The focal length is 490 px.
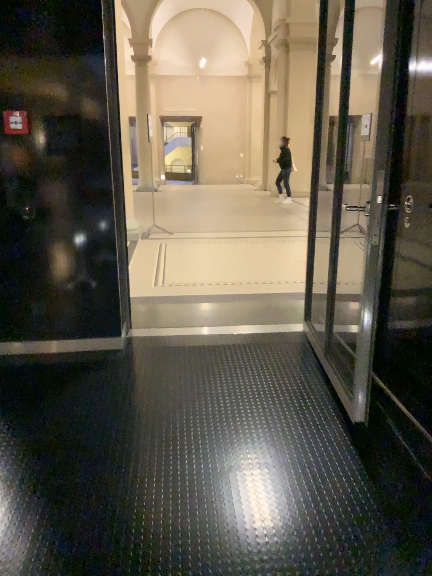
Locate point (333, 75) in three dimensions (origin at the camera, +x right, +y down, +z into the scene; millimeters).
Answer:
(617, -1117, 2588)

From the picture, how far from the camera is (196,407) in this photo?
8.80ft

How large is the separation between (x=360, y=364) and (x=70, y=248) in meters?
1.90

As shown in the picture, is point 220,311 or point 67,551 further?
point 220,311

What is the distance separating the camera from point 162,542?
72.0 inches

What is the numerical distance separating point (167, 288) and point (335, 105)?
2555 mm

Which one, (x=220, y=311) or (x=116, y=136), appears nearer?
(x=116, y=136)

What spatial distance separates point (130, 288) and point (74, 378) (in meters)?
1.73

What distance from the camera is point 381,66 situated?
1.96 meters

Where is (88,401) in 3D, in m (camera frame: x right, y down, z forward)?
(-0.71, 0.63, 2.76)

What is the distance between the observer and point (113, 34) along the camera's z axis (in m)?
3.14

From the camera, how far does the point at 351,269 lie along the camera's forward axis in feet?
9.24

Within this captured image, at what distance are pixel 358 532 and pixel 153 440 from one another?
1.02 m

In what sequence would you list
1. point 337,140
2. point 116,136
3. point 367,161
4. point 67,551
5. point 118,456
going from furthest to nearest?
1. point 116,136
2. point 337,140
3. point 118,456
4. point 367,161
5. point 67,551

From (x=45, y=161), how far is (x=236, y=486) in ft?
7.05

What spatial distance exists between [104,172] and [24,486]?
1.93 m

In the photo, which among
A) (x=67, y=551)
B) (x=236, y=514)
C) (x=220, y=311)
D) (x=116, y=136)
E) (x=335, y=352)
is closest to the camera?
(x=67, y=551)

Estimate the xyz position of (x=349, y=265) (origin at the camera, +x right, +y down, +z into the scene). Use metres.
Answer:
(0.76, -0.13, 2.82)

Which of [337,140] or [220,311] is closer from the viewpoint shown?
[337,140]

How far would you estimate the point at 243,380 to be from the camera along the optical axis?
2.98 metres

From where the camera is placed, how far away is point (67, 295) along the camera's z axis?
10.5 feet

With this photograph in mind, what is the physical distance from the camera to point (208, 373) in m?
3.07

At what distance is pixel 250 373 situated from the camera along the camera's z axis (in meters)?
3.07
